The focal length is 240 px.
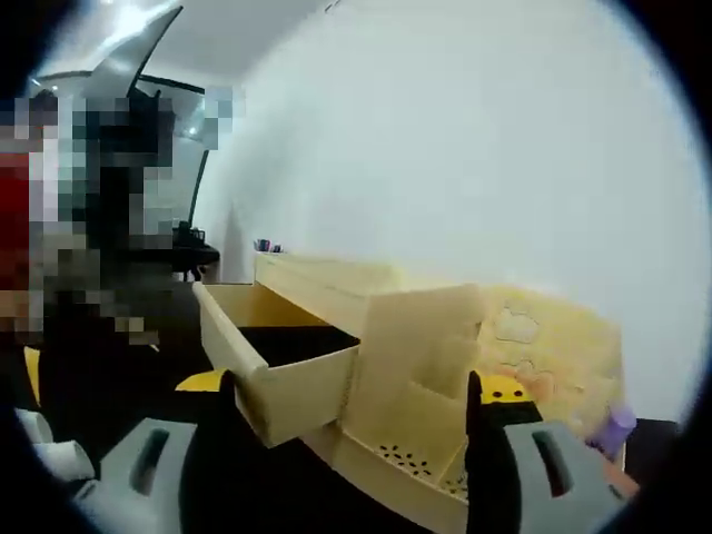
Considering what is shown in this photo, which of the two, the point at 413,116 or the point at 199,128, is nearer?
the point at 413,116

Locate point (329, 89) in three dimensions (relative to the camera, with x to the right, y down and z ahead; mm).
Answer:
(-81, -574, 600)

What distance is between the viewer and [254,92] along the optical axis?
1126mm

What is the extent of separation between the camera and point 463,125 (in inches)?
13.32

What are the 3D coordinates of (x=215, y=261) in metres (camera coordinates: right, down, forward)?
(-0.773, -0.025, 1.138)

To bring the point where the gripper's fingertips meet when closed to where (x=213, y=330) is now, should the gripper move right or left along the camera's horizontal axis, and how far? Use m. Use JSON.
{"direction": "left", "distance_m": 0.098}

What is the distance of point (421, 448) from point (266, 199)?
840mm

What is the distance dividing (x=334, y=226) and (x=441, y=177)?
0.881 feet

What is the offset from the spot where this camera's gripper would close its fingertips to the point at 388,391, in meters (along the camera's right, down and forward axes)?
(0.013, 0.034, 0.023)

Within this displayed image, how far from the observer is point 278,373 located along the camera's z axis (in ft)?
0.284

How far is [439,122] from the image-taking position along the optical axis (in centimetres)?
37.0

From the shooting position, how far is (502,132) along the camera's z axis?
29.2 centimetres

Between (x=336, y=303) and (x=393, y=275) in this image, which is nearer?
(x=336, y=303)

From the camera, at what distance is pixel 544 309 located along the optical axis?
5.09 inches

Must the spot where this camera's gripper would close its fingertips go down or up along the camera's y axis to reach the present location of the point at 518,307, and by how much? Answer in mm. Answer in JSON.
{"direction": "up", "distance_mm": 24}

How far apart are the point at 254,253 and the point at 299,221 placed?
303 mm

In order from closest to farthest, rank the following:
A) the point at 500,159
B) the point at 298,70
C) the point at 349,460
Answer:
1. the point at 349,460
2. the point at 500,159
3. the point at 298,70

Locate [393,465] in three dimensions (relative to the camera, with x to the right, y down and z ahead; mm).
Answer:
(22, 115, 98)

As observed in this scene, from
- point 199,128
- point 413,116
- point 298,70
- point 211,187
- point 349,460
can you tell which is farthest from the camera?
point 199,128

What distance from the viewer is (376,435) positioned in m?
0.163

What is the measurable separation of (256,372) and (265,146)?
1.012 m

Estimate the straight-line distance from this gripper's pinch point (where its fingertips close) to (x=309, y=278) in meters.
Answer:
0.066

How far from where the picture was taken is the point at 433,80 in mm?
372

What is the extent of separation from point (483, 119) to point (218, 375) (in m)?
0.486

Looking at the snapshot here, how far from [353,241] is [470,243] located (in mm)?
246

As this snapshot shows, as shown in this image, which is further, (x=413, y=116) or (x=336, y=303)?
(x=413, y=116)

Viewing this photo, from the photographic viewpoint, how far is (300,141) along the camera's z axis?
0.672 m
